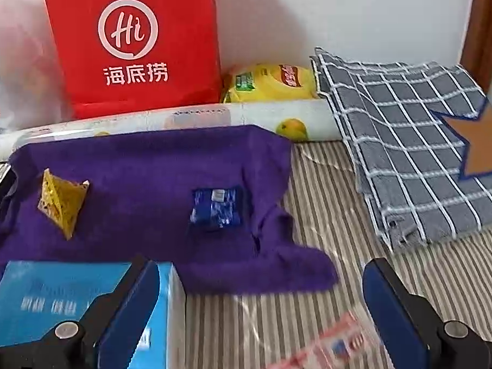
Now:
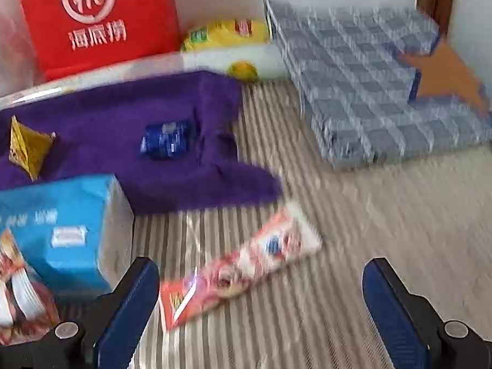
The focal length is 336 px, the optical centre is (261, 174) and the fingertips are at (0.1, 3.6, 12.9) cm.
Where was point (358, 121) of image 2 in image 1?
[413, 200]
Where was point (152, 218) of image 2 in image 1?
[204, 298]
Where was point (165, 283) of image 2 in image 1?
out of view
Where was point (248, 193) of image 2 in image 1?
[305, 278]
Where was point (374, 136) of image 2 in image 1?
[428, 217]
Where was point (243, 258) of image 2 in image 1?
[310, 360]
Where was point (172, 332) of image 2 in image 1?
out of view
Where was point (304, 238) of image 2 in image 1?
[366, 338]
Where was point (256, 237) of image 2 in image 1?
[321, 337]
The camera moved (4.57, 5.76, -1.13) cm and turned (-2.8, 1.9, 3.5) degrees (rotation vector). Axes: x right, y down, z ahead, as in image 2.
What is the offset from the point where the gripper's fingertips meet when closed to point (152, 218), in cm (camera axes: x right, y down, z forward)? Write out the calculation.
In image 1: (204, 298)
Lens distortion: too large to triangulate
Estimated depth ≈ 28.4 cm
Right of the camera ≈ -9.6 cm
Down from the camera ≈ 3.8 cm
Offset = (right, down, depth) − fingertips = (-9.6, 3.8, 28.4) − (0.1, 3.6, 12.9) = (-9.7, 0.2, 15.5) cm
Between the fingers? no
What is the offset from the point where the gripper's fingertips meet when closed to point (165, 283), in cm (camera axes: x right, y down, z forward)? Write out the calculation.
In image 1: out of view, so can't triangulate
Estimated depth ≈ 22.5 cm
Right of the camera ≈ -6.9 cm
Down from the camera ≈ 7.8 cm
Offset = (right, down, depth) − fingertips = (-6.9, 7.8, 22.5) − (0.1, 3.6, 12.9) = (-7.0, 4.2, 9.6) cm
Between the fingers? no
